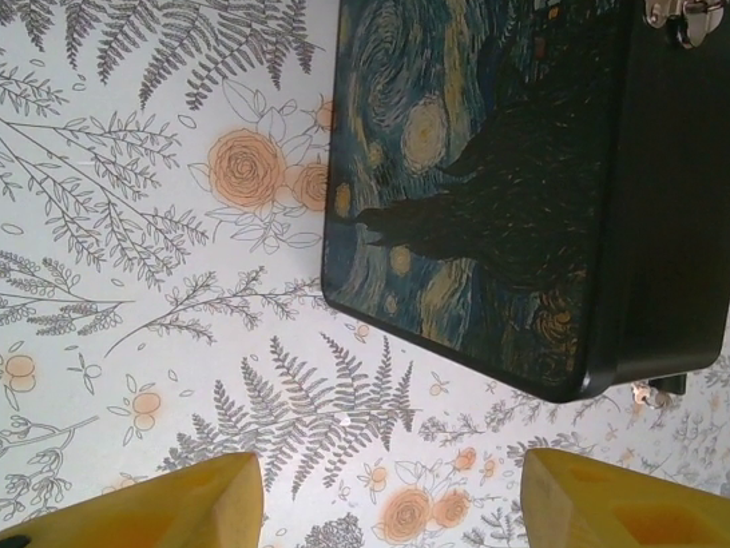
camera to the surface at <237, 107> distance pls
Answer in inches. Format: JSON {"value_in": 10.5}
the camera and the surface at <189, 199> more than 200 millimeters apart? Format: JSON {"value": true}
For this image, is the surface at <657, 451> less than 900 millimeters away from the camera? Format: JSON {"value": true}
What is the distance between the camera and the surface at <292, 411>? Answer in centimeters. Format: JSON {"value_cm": 30.3}
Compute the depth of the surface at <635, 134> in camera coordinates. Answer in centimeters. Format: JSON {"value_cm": 14.3}
